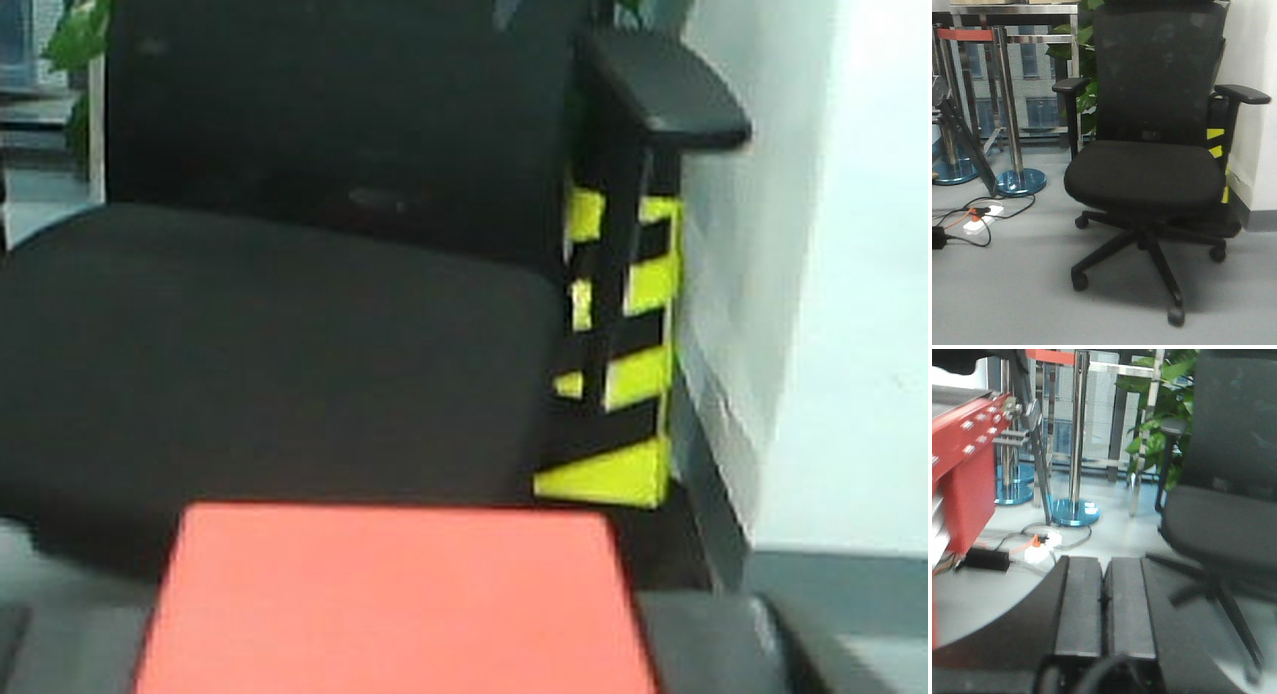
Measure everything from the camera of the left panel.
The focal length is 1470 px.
What's the z-distance of the surface at <460, 570> from the camera?
From the viewpoint of this photo, the surface at <460, 570> is 0.10 m away.

Which has the larger distance to the camera, the surface at <422, 389> or the surface at <180, 132>?
Of the surface at <422, 389> and the surface at <180, 132>, the one sitting further away is the surface at <180, 132>.

the depth at the surface at <839, 192>?
The depth of the surface at <839, 192> is 1.37 m.

